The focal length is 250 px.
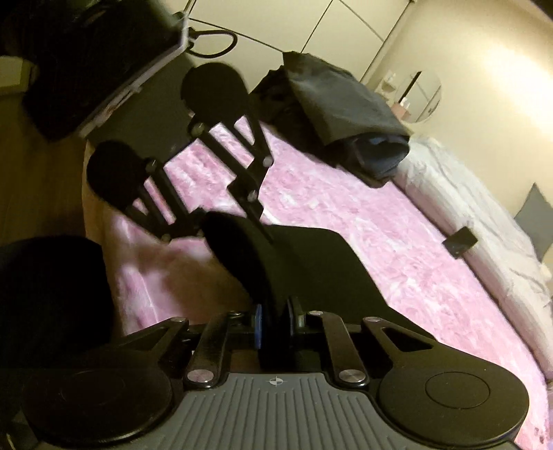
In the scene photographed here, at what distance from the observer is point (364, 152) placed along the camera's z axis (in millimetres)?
652

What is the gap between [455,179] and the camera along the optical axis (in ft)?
4.114

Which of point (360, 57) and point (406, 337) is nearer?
point (406, 337)

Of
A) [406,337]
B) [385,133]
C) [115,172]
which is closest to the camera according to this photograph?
[406,337]

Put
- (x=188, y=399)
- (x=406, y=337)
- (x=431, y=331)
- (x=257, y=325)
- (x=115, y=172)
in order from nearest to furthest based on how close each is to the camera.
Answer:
(x=188, y=399) → (x=406, y=337) → (x=257, y=325) → (x=115, y=172) → (x=431, y=331)

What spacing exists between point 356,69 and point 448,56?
101.4cm

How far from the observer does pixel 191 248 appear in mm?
227

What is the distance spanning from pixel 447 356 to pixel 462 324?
0.541 meters

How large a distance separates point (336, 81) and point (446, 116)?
2035 mm

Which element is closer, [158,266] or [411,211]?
[158,266]

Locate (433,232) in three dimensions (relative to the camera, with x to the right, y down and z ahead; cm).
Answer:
(54.3, -3.1, 75.4)

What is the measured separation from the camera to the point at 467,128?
1.673m

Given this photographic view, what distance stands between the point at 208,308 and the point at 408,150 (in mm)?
760

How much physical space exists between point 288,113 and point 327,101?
110mm

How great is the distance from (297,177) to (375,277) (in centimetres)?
23.3

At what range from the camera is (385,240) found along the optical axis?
19.35 inches

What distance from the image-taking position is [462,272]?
65.5cm

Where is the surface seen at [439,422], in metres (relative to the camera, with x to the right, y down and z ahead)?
(0.035, 0.038, 0.036)

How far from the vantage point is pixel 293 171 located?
0.495m

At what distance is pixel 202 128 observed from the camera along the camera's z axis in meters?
0.141

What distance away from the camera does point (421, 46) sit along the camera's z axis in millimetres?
1747

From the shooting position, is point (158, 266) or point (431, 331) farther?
point (431, 331)

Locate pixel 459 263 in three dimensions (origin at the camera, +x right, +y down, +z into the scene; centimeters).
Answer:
(61.6, 7.2, 69.1)
